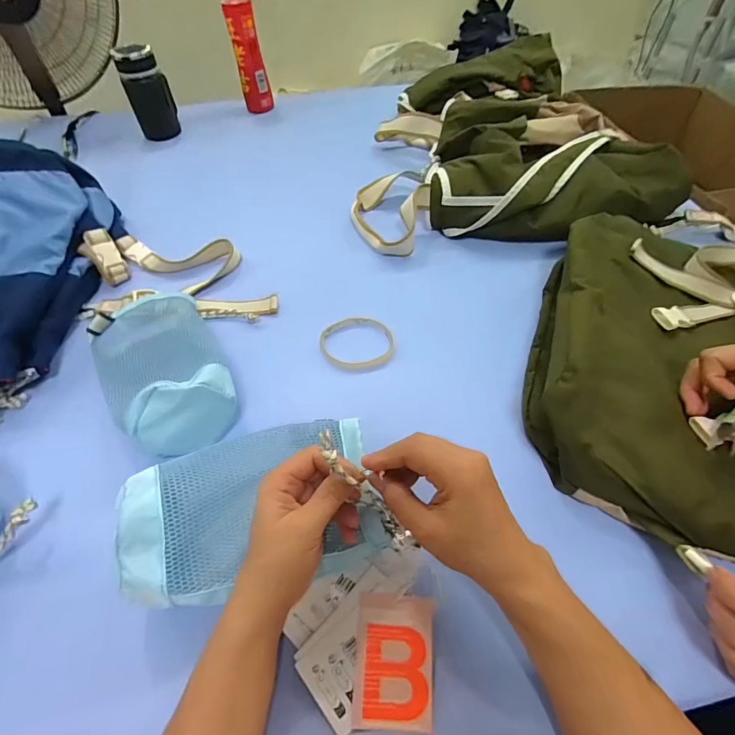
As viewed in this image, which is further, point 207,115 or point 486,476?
point 207,115

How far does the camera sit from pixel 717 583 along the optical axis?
284 mm

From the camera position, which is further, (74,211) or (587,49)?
(587,49)

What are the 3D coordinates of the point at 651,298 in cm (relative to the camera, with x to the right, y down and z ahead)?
(33.7, -8.2, 48.6)

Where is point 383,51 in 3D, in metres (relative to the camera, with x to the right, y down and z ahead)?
(0.065, -1.278, 1.659)

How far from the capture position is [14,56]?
2.853 feet

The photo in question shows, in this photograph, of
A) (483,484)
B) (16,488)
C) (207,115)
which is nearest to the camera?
(483,484)

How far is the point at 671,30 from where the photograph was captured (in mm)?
1637

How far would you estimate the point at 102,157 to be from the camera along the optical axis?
83.4 cm

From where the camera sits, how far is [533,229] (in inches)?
22.95

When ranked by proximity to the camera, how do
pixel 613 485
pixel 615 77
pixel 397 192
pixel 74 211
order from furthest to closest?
pixel 615 77
pixel 397 192
pixel 74 211
pixel 613 485

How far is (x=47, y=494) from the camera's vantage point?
1.282 ft

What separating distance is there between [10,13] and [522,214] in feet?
3.237

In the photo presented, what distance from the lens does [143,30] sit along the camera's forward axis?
145.5 centimetres

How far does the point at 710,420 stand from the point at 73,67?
1.379 metres

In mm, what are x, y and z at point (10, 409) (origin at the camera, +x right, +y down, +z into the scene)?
(-391, 46, 449)

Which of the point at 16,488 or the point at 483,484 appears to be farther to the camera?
the point at 16,488

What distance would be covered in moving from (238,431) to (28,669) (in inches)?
9.11

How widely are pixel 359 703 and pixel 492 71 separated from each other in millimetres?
1049

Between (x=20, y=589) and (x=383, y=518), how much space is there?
30.8 centimetres

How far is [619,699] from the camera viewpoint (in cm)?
24.2

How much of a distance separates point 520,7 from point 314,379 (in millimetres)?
2157

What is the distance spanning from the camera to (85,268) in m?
0.554
